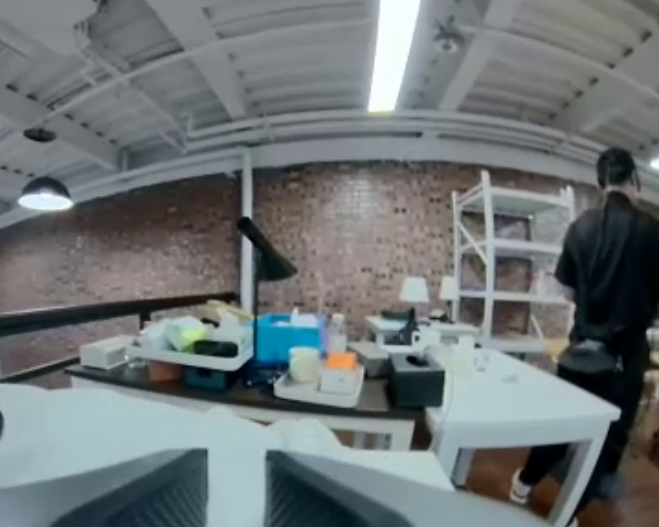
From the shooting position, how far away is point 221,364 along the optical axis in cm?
65.9

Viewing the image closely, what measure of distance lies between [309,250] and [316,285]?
1.204 feet

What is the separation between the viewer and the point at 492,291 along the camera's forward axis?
2242 mm

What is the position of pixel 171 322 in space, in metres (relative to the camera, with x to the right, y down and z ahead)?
(-0.481, 0.173, 0.745)

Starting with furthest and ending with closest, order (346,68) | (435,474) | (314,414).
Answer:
1. (346,68)
2. (314,414)
3. (435,474)

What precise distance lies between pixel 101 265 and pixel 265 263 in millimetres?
3510

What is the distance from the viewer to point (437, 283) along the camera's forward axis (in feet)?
9.46

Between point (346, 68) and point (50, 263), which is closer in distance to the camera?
point (346, 68)

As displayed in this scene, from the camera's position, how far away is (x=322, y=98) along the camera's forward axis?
2779 mm

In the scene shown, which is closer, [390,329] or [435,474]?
[435,474]

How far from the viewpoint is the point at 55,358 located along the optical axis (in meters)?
2.76

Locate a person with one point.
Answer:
(608, 318)

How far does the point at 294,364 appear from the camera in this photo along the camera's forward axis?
2.505ft

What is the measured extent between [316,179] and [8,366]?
6.51 m

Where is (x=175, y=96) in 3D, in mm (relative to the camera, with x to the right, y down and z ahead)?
(-1377, -1743, 2333)

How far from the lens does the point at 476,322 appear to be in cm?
282.3

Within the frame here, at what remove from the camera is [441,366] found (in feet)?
2.25

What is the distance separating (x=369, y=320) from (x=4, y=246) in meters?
6.44
